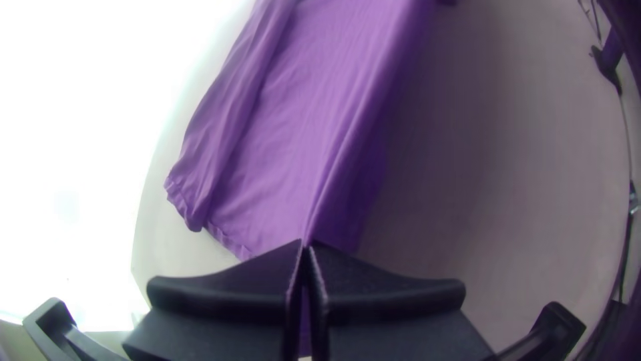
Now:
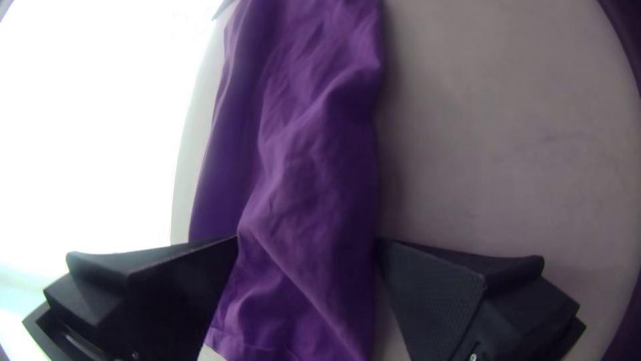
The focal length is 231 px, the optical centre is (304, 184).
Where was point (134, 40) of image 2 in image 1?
out of view
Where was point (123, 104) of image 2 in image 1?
[159, 17]
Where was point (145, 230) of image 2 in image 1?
[141, 134]
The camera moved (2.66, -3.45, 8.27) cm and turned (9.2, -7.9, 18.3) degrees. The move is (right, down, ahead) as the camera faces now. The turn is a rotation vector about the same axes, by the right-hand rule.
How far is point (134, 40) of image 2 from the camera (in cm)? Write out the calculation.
Same point in image 1: out of view, so can't triangulate
Depth ~ 42.3 cm
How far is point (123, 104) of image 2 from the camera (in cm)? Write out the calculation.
Same point in image 1: (159, 17)
Lens distortion: too large to triangulate
Depth ~ 42.7 cm
